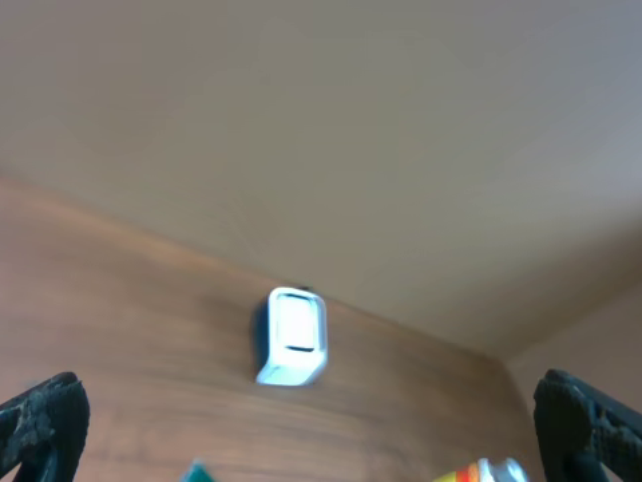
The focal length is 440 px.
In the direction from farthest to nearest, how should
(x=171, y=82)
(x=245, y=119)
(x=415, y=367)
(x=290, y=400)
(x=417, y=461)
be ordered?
1. (x=415, y=367)
2. (x=417, y=461)
3. (x=290, y=400)
4. (x=245, y=119)
5. (x=171, y=82)

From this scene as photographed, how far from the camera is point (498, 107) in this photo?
583 millimetres

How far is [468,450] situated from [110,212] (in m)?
0.742

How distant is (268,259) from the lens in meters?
0.740

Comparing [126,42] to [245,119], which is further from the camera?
[245,119]

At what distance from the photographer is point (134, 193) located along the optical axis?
612mm

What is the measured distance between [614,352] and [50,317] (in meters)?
1.055

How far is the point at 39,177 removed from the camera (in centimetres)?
57.4

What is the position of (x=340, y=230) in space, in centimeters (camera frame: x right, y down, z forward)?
(3.1, -1.6, 71.4)

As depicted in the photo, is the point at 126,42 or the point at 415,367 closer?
the point at 126,42

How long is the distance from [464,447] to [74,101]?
0.835 meters

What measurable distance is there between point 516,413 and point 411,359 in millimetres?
341

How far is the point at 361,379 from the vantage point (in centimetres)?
74.5

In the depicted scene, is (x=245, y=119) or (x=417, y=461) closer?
(x=245, y=119)

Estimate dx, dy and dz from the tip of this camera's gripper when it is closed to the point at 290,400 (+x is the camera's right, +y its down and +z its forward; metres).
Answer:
(-0.041, 0.196, 0.526)

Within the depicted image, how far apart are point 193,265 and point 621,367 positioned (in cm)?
90.2

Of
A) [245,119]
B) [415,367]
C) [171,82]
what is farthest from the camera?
[415,367]

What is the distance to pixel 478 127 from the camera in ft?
1.975

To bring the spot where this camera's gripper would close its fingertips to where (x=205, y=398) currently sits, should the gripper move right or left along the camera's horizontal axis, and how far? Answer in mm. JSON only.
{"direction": "left", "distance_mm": 143}

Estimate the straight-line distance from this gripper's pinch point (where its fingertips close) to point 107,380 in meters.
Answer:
0.468

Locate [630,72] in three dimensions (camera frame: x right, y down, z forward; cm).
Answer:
(40.6, -22.0, 57.0)

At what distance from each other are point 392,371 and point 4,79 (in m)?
0.728

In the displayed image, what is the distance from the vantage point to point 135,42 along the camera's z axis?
1.546ft

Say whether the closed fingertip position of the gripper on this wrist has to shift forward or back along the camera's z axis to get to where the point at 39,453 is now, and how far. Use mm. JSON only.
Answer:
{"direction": "back", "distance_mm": 17}

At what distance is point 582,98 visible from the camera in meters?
0.589

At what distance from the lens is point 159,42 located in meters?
0.474

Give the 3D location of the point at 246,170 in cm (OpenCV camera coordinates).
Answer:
(-10.4, -9.8, 60.8)
